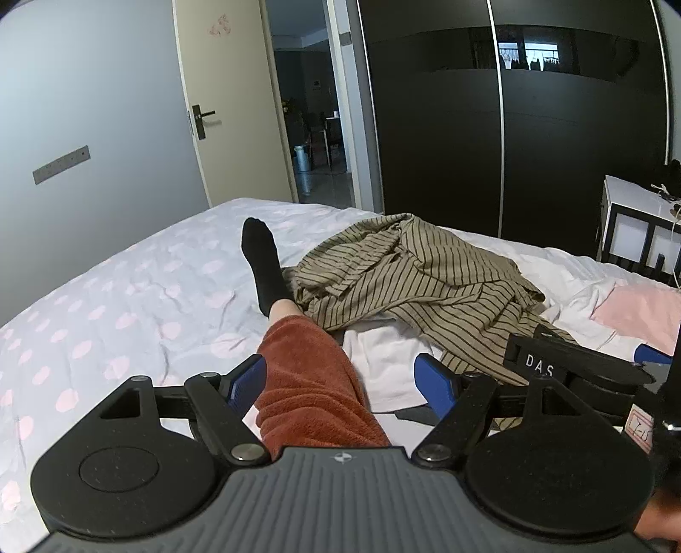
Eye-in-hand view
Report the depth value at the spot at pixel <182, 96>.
around 1.68 m
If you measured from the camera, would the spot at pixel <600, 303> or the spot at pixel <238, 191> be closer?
the spot at pixel <600, 303>
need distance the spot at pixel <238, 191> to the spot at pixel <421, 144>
around 1.36 m
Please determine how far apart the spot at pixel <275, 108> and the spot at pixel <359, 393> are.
around 2.50 m
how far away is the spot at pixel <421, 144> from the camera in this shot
around 1.69 m
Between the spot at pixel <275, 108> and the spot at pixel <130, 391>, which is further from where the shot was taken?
the spot at pixel <275, 108>
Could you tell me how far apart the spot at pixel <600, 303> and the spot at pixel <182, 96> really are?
around 2.39 m
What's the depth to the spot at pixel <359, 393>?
around 0.39 m
